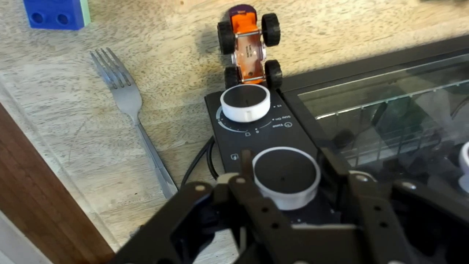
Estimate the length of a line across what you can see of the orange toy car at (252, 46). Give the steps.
Physical size ≈ 4.8 cm
Edges: (220, 48), (273, 45)
Size in the image = √((273 − 220)² + (48 − 45)²) = 53 px
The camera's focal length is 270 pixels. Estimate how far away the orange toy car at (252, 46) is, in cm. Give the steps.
Distance = focal length × physical size / size in the image = 270 × 4.8 / 53 = 24.5 cm
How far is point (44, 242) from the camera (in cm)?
153.7
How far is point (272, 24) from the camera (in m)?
0.225
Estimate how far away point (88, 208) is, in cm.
34.5
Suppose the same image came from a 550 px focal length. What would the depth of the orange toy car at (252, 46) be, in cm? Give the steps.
Distance = focal length × physical size / size in the image = 550 × 4.8 / 53 = 49.8 cm
